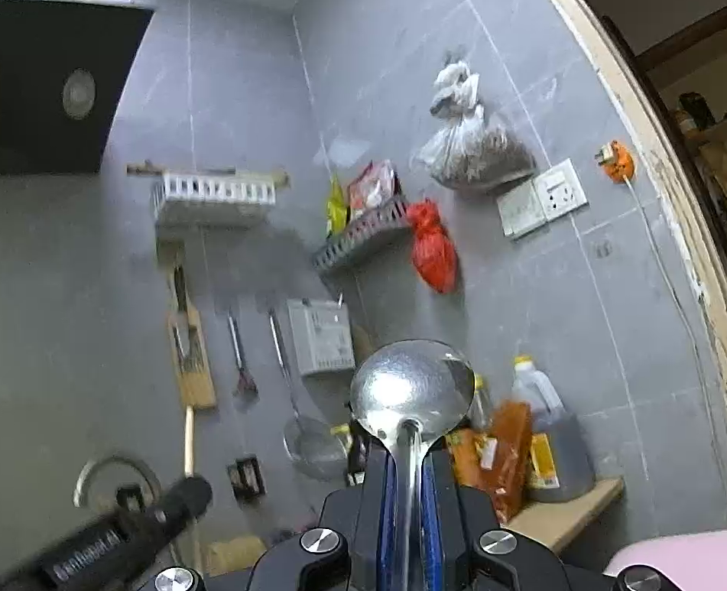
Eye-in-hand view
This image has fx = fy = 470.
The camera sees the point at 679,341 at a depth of 60.1 centimetres.
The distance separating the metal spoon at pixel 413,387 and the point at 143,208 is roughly 95.6 centimetres.
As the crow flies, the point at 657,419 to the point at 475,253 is 46.4 centimetres.
